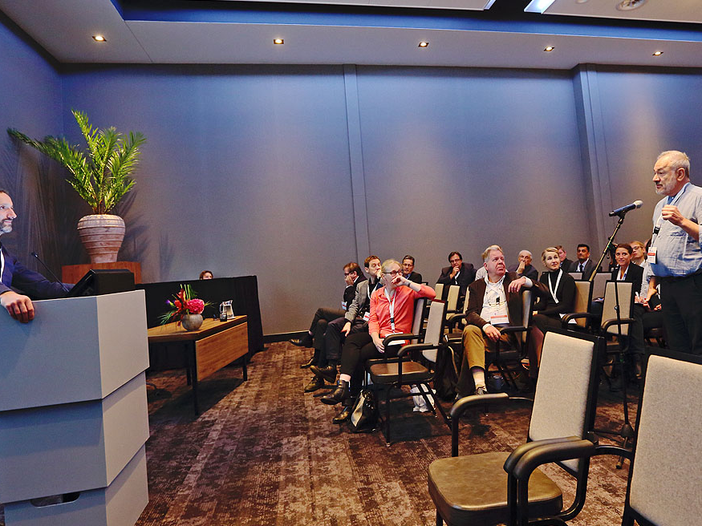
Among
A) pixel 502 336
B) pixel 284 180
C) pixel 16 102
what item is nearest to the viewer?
pixel 502 336

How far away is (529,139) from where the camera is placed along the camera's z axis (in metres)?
8.14

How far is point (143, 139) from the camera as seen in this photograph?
22.5 feet

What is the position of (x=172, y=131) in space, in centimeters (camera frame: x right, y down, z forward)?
(-259, -195, 770)

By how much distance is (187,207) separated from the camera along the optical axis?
7.71 m

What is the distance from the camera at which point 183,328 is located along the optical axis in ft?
14.8

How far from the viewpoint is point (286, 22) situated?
6399 millimetres

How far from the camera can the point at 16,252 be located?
241 inches

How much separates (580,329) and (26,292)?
13.3 feet

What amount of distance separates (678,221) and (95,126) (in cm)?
757

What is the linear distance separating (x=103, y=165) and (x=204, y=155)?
1.55m

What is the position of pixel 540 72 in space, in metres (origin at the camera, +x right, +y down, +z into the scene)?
(3.25, -3.27, 8.22)

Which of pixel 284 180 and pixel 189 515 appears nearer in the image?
pixel 189 515

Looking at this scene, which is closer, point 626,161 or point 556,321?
point 556,321

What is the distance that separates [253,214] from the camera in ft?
25.6

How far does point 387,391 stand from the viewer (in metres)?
3.32

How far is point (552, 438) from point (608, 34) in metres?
7.31

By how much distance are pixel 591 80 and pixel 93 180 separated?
25.0ft

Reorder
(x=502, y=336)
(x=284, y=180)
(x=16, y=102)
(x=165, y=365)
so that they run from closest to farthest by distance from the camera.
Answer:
1. (x=502, y=336)
2. (x=165, y=365)
3. (x=16, y=102)
4. (x=284, y=180)

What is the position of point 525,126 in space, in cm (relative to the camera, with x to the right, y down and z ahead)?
(295, -231, 814)

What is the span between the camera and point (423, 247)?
792 cm

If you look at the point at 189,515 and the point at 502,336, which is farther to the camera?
the point at 502,336

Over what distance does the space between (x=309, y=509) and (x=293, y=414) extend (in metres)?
1.67
